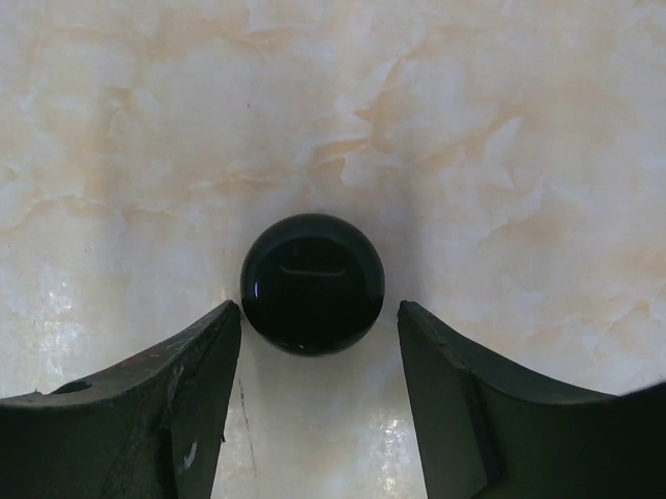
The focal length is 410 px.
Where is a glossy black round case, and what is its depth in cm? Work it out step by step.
Position in the image: (313, 283)
Edge pixels: (240, 285), (384, 285)
Apparent size = 384 - 240 = 144 px
Actual size ≈ 4.8 cm
Distance = focal length * actual size / apparent size = 410 * 4.8 / 144 = 13.7 cm
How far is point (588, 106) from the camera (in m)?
0.152
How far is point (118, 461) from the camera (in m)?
0.063
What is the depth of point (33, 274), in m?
0.149
